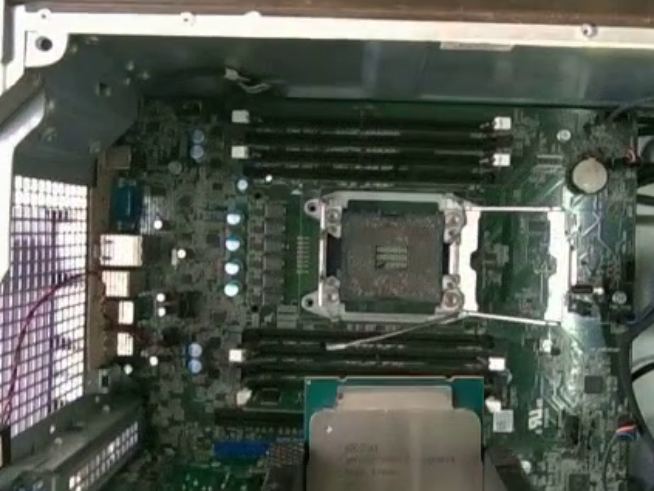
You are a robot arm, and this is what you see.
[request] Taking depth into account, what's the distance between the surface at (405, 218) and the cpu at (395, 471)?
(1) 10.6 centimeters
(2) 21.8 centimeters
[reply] 2
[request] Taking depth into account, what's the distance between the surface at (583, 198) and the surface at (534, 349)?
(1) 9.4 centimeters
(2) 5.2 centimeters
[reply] 1
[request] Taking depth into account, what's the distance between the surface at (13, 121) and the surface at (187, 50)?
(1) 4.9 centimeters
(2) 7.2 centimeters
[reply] 2
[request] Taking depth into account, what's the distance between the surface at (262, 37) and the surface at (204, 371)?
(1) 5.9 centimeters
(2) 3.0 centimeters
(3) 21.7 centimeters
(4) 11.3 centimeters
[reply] 3
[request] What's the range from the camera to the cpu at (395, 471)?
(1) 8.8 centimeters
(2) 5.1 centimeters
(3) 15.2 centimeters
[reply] 3
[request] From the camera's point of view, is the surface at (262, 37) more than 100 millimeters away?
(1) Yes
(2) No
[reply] 1
